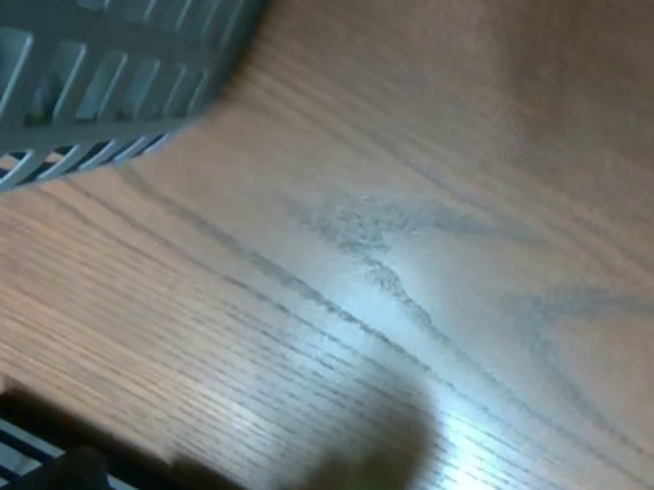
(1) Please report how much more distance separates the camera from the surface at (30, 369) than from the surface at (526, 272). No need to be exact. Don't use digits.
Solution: Eight centimetres
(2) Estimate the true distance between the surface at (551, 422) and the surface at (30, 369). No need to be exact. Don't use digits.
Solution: Twenty-eight centimetres
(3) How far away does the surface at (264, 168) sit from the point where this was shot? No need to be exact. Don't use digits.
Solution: Thirty-two centimetres
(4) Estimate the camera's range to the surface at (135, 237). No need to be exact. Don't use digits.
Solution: Thirty-four centimetres
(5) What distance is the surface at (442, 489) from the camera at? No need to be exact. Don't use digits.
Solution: Thirty-two centimetres
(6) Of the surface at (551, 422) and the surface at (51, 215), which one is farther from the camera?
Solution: The surface at (51, 215)
